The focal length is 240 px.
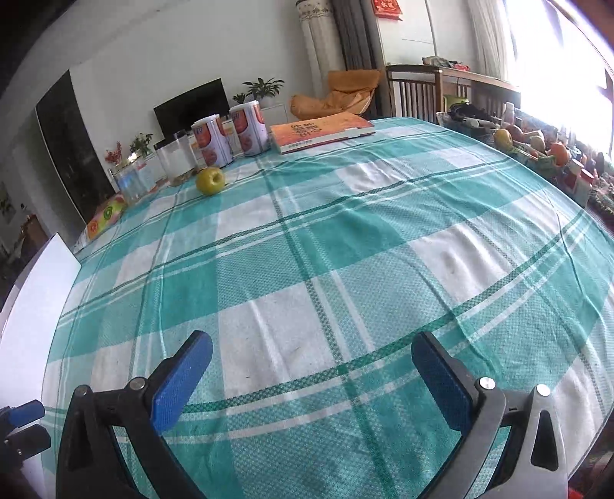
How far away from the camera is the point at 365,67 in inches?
66.72

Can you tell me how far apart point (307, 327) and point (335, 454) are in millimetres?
87

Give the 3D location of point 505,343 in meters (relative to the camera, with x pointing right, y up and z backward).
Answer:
(0.129, -0.053, -0.111)

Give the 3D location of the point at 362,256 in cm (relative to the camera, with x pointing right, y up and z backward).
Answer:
(4.3, 0.6, -19.5)

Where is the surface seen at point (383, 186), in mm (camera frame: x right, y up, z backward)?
(90, 95, -269)

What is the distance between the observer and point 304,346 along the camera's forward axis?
0.15 m

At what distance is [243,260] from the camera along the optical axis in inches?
8.79

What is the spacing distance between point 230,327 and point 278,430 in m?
0.09

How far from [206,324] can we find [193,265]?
88 millimetres

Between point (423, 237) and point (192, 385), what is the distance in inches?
8.06

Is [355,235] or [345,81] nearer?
[355,235]

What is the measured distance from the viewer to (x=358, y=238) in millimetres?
211

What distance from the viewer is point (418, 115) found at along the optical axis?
1.64m

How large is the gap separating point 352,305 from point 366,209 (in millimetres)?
120

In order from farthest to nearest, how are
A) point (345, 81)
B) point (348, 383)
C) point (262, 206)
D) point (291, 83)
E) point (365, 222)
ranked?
point (291, 83), point (345, 81), point (262, 206), point (365, 222), point (348, 383)

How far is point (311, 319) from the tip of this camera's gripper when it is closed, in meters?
0.03

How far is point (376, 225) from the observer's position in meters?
0.22

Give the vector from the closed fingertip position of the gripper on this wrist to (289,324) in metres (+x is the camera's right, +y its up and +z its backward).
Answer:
(-0.016, -0.006, -0.033)

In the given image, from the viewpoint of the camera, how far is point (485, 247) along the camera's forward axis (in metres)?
0.17

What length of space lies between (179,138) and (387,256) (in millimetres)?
497

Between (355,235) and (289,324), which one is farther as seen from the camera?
(355,235)

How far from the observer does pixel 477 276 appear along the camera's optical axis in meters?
0.15

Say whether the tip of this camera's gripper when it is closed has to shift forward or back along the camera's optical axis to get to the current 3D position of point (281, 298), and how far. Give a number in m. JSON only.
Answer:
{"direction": "forward", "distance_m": 0.051}

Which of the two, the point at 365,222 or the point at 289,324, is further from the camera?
the point at 365,222

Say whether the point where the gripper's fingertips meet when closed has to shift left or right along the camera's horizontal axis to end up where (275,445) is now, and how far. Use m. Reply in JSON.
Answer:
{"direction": "left", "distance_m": 0.021}

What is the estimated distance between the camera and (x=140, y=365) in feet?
0.50

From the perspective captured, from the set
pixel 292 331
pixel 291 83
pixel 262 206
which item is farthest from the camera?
pixel 291 83
